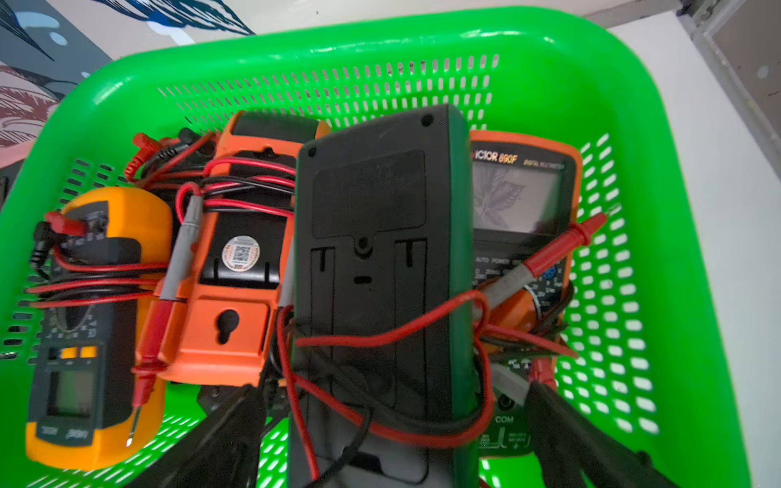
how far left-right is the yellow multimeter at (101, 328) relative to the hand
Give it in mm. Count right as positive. -154
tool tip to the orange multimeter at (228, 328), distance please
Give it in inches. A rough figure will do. 4
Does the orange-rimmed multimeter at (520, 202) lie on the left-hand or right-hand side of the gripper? right
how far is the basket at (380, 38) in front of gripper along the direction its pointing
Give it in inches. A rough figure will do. 5
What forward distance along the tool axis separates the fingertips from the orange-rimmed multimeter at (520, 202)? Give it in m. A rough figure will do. 0.07
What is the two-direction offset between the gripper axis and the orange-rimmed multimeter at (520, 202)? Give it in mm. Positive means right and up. 66, 41
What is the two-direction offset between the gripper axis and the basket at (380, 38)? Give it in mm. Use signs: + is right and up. -8, 116
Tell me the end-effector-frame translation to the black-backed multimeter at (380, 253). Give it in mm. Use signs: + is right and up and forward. -5, 33, 36
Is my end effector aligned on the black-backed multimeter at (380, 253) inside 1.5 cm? nope
